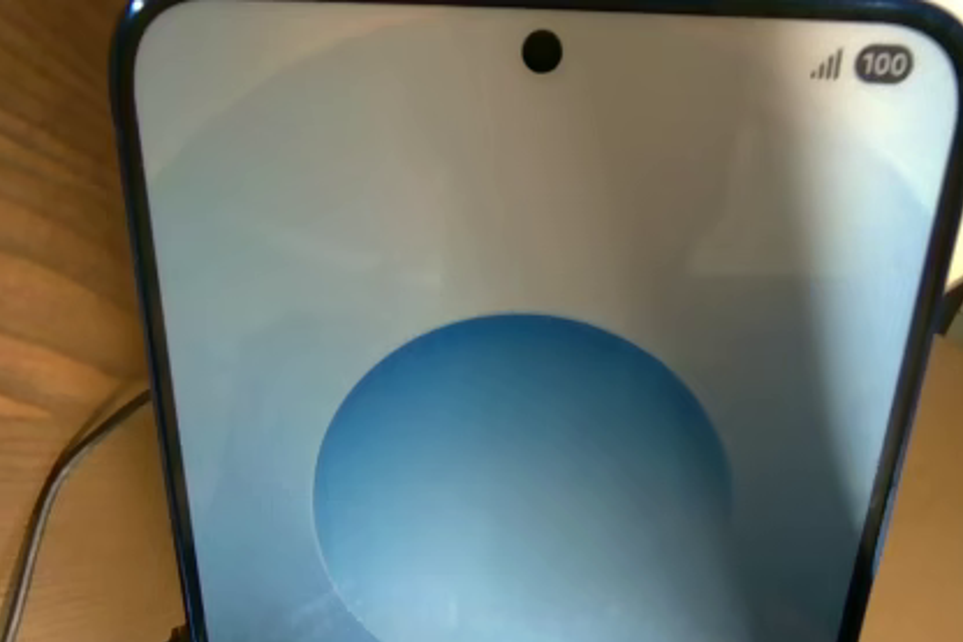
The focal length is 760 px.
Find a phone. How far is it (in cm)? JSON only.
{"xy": [542, 232], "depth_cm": 6.9}
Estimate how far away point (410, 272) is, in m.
0.071
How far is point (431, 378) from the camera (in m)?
0.074
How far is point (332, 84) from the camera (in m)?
0.065
